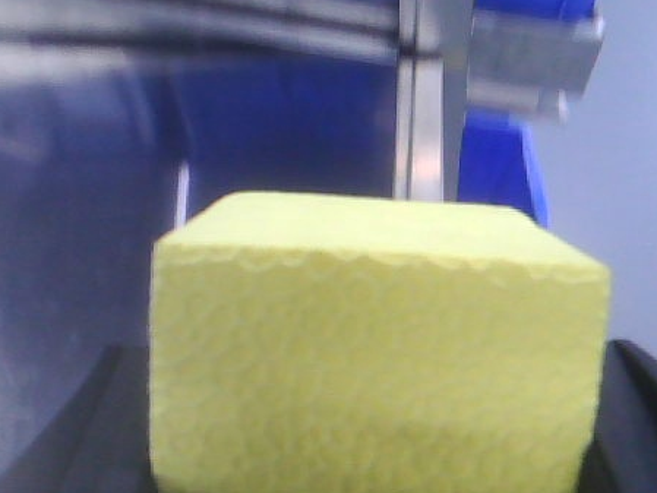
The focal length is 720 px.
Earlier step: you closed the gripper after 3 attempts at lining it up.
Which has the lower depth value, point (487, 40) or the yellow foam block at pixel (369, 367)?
the yellow foam block at pixel (369, 367)
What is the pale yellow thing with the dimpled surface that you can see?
It looks like a block of foam or sponge.
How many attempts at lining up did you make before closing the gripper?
3 attempts
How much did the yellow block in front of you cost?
I can't tell what it cost from a photo.
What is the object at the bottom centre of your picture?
A yellow sponge-like block.
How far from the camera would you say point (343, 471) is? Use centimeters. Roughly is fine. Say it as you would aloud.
nine centimetres
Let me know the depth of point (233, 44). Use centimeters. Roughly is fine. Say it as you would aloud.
sixty-four centimetres
